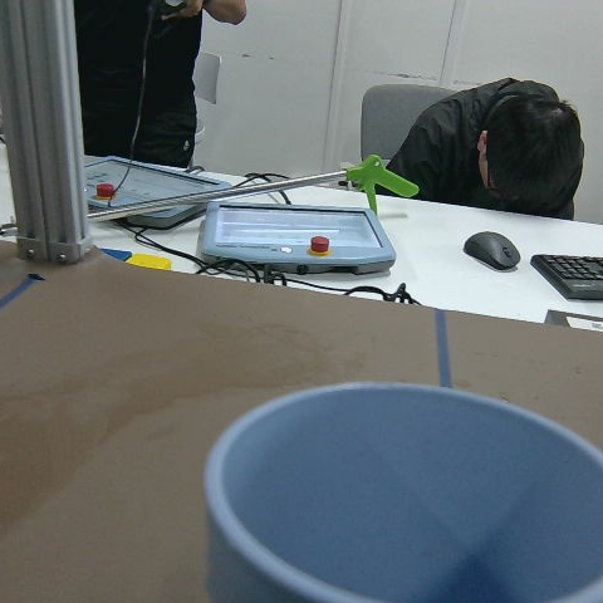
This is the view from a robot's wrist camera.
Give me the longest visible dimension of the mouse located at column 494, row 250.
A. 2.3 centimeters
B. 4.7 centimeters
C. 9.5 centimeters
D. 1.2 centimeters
C. 9.5 centimeters
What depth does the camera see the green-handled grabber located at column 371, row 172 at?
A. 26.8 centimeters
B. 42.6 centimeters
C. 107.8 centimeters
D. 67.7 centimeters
C. 107.8 centimeters
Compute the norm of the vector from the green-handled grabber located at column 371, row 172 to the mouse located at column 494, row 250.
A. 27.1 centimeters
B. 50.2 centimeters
A. 27.1 centimeters
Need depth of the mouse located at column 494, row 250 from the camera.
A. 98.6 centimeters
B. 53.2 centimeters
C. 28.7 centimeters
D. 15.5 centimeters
A. 98.6 centimeters
